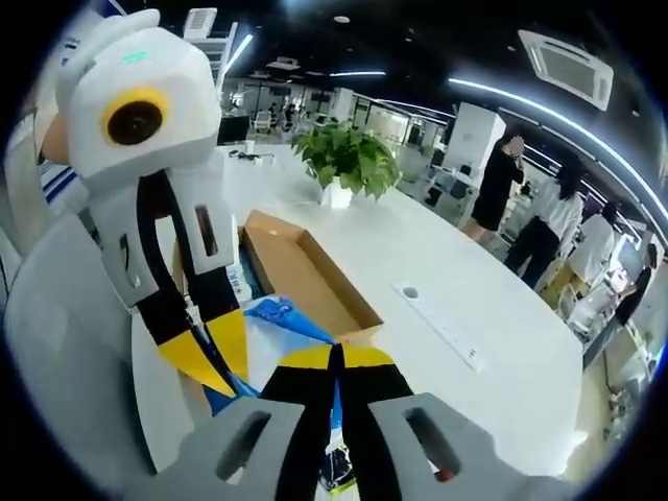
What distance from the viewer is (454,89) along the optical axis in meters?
3.440

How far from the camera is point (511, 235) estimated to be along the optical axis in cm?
220.9

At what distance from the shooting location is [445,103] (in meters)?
4.370

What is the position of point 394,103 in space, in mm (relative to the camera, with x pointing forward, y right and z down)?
(5124, 1675, -4066)

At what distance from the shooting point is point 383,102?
522.5 centimetres

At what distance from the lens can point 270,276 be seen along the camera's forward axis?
0.347 m

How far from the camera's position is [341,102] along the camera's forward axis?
5.538 meters

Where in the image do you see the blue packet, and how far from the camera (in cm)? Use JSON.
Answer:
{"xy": [282, 313], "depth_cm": 13.7}

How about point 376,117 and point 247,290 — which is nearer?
point 247,290

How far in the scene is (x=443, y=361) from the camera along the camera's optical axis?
0.346m

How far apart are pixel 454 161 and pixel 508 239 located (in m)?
3.033

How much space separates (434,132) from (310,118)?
3.631 metres

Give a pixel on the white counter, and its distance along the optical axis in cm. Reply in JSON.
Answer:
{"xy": [470, 303], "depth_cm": 50.2}

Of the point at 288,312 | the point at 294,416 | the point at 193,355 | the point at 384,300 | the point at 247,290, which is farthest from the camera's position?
the point at 384,300

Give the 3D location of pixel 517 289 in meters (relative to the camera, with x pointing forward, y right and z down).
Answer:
(0.608, 0.687, 0.160)

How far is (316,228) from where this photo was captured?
0.659 metres

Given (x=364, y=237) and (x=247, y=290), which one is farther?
(x=364, y=237)

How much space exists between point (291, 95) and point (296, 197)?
6373 mm

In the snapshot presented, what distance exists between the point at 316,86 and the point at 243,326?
23.468 ft
